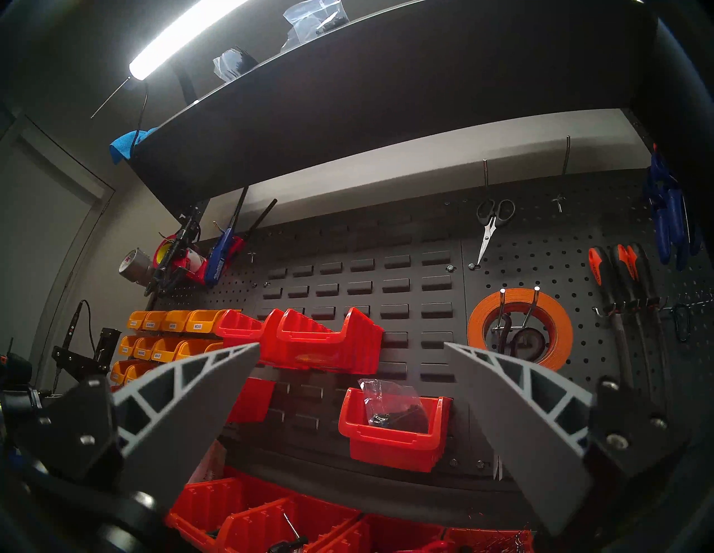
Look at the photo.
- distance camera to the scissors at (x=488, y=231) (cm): 42
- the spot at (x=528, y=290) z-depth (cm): 31
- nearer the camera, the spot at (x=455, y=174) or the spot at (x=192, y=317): spot at (x=192, y=317)
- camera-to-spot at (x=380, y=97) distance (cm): 56
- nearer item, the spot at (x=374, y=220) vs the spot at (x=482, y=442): spot at (x=482, y=442)
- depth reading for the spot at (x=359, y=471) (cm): 39
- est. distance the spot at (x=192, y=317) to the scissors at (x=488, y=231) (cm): 63
